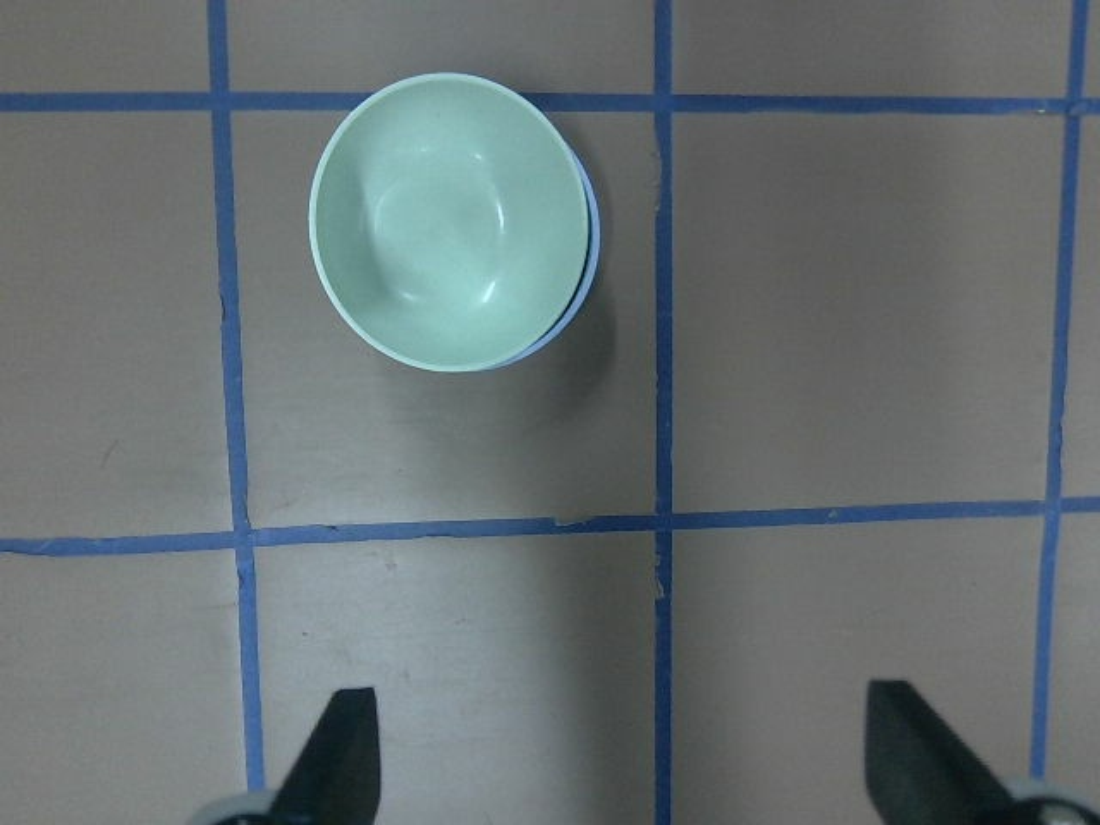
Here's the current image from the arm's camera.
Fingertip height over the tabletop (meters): 0.306
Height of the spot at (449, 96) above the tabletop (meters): 0.059
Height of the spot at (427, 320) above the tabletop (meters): 0.020
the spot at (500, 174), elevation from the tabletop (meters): 0.020
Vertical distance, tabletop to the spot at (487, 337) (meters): 0.035
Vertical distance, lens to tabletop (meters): 0.459
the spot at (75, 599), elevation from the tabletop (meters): 0.000
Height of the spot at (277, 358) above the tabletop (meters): 0.000
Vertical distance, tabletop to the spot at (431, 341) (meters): 0.037
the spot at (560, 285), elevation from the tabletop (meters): 0.043
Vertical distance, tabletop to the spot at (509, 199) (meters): 0.015
